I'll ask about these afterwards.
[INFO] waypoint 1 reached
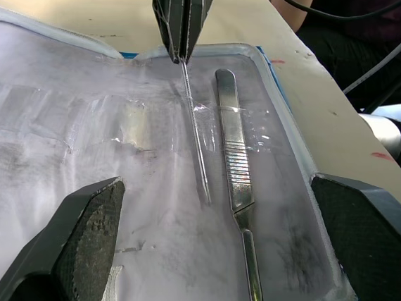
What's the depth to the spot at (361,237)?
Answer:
about 0.071 metres
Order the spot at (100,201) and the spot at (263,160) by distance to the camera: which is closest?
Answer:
the spot at (100,201)
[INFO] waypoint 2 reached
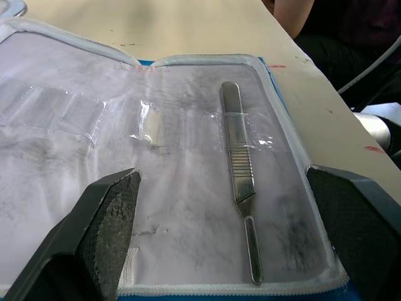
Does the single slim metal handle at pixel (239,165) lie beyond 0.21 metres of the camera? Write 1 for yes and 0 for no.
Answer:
0
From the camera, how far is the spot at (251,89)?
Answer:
about 0.157 metres
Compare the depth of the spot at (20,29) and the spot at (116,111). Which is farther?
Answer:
the spot at (20,29)
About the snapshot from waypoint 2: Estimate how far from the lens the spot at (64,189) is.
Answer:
about 0.100 metres
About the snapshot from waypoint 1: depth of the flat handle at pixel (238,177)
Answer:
about 0.111 metres
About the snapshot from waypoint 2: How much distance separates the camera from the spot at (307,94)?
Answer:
about 0.170 metres
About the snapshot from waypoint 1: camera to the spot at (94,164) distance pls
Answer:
about 0.113 metres
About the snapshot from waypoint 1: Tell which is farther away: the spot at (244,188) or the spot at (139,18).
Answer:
the spot at (139,18)
